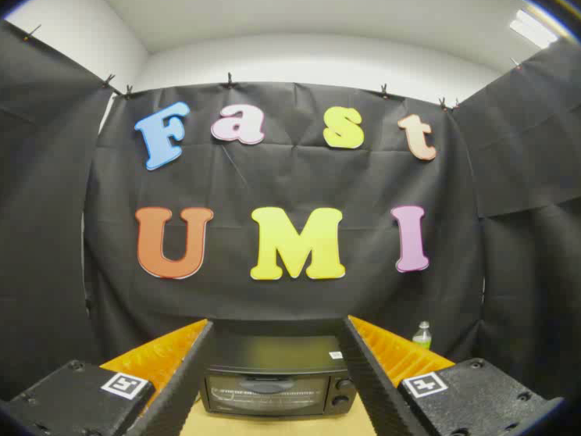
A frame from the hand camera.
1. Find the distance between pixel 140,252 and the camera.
871mm
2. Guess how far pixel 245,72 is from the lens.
1254mm
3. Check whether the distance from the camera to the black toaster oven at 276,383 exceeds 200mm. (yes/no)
Yes
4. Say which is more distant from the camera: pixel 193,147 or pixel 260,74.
Pixel 260,74
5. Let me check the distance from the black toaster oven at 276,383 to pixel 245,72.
1617mm
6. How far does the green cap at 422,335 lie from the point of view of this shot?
606mm
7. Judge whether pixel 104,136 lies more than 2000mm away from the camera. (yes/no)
No
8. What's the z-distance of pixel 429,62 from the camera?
1438mm
